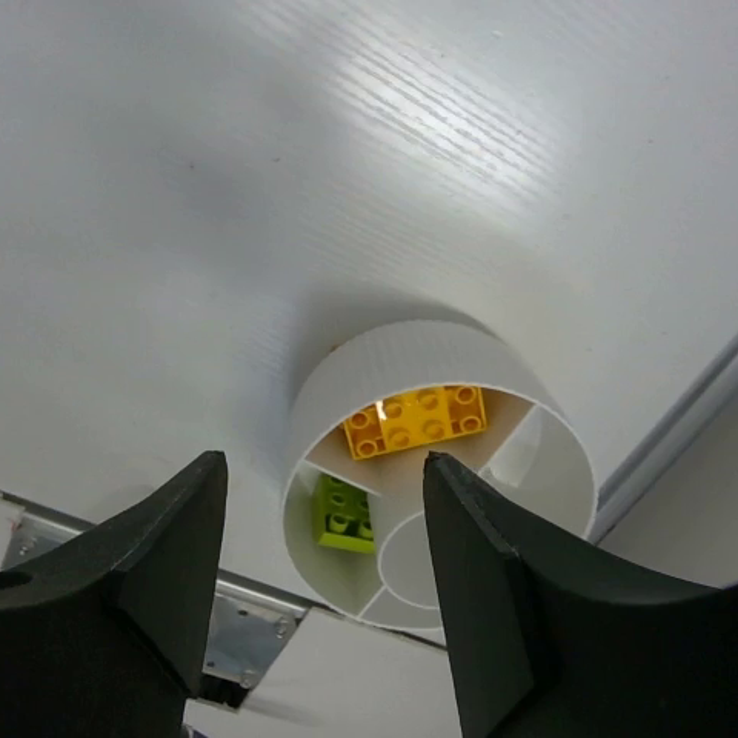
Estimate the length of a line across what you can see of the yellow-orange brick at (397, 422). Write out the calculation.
Actual size ≈ 6.5 cm
Endpoints: (345, 435), (484, 403)
Size in pixels = √((484 − 345)² + (435 − 403)²) = 143 px
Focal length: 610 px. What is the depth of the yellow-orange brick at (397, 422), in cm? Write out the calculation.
Depth = focal length × actual size ÷ size in pixels = 610 × 6.5 ÷ 143 = 27.7 cm
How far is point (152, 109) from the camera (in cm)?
28.2
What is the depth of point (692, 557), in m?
0.400
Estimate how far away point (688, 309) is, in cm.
34.1
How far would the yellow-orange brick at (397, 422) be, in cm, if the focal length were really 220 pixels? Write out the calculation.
Depth = focal length × actual size ÷ size in pixels = 220 × 6.5 ÷ 143 = 10.0 cm
